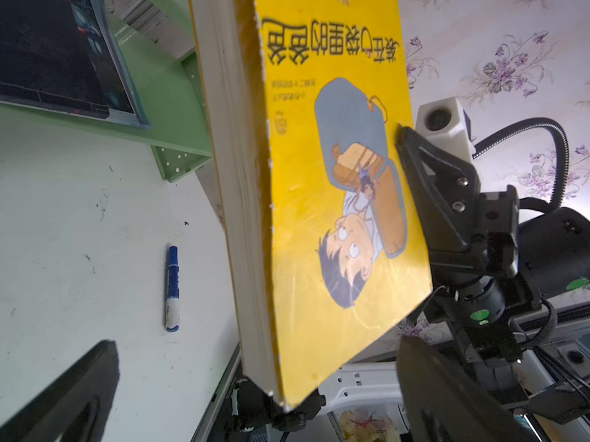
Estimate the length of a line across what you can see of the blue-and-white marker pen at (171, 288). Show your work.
Physical span: about 12.8 cm
Opposite edges: (171, 246), (171, 331)
Apparent span = 331 - 246 = 85 px
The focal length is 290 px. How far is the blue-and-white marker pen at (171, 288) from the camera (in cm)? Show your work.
Distance = focal length * physical span / apparent span = 290 * 12.8 / 85 = 43.7 cm
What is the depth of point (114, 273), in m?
0.397
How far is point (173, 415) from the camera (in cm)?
38.8
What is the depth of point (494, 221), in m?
0.202
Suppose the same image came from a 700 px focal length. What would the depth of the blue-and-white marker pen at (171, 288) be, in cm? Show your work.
Distance = focal length * physical span / apparent span = 700 * 12.8 / 85 = 105.4 cm
